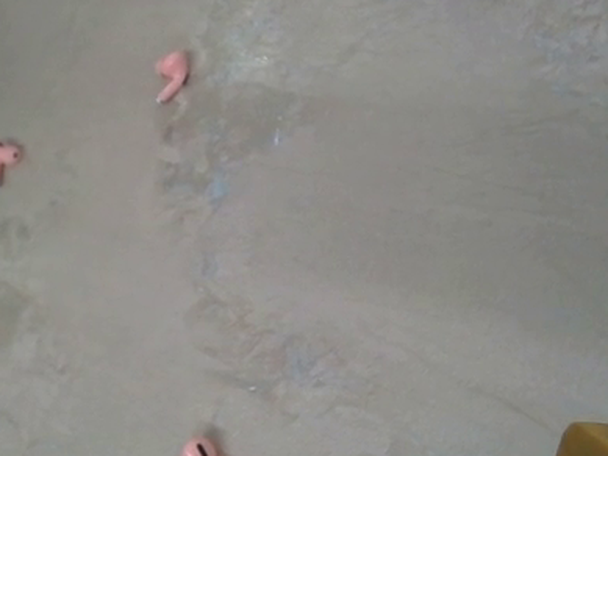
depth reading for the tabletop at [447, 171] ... 11.6 inches.
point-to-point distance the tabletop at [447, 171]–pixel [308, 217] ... 2.7 inches.
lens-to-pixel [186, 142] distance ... 14.0 inches.
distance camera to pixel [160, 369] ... 12.3 inches.
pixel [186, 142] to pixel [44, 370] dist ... 6.1 inches.
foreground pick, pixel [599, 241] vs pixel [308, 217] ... Pixel [599, 241].
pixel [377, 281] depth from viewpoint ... 11.3 inches.
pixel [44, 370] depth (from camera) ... 13.3 inches.
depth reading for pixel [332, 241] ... 11.9 inches.
